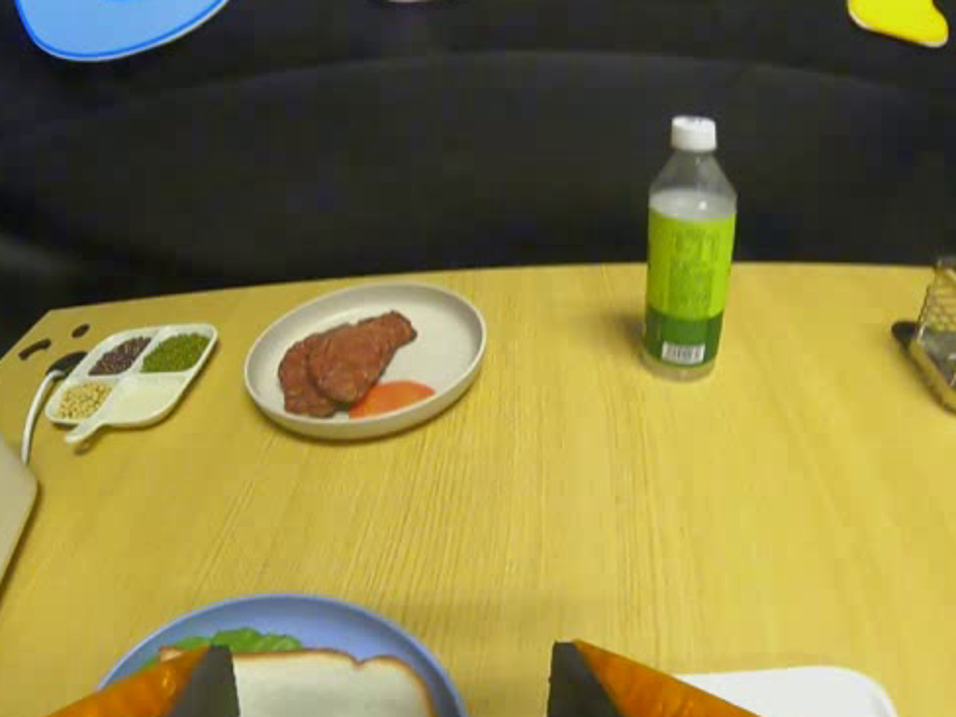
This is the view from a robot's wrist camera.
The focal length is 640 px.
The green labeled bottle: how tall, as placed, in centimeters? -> approx. 20.6 cm
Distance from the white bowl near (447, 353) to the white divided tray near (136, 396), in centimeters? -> approx. 28.3 cm
